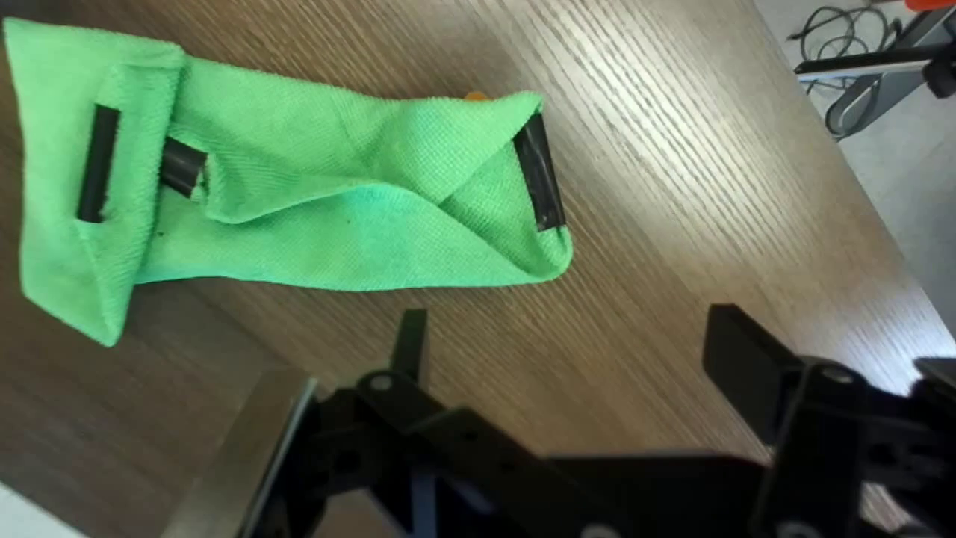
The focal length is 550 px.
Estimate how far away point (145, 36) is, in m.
0.25
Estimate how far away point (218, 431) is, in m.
0.30
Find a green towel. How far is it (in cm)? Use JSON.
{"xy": [360, 196], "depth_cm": 25.7}
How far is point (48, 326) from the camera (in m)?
0.28
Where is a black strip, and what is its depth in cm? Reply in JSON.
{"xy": [107, 114], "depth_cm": 22.2}
